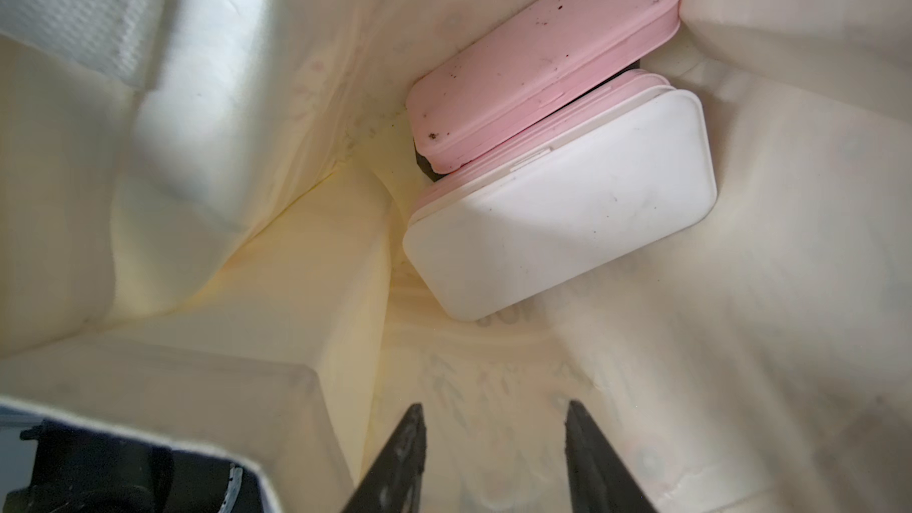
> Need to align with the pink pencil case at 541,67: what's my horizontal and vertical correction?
Right 3.7 centimeters, up 7.3 centimeters
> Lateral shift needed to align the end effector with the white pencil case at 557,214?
Right 4.6 centimeters
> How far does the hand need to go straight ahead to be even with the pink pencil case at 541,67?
Roughly 18.2 centimeters
